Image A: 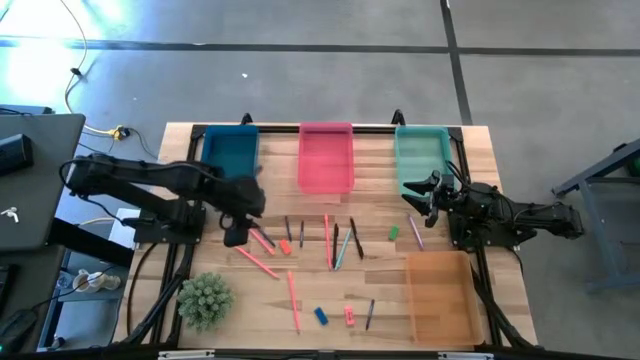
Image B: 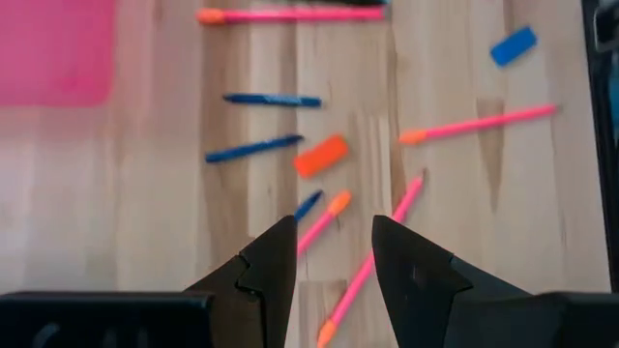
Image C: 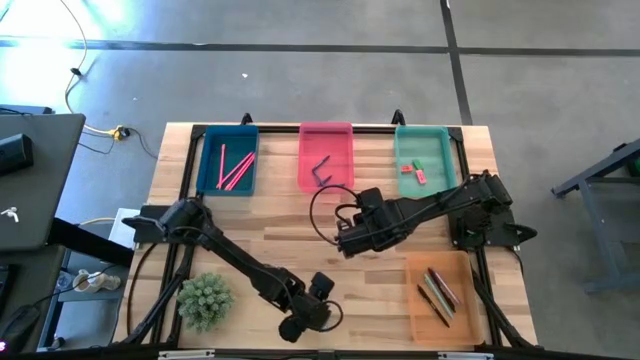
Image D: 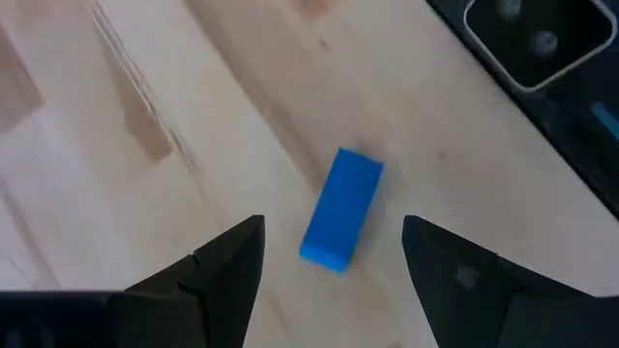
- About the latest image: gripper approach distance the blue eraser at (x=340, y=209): 0.9 inches.
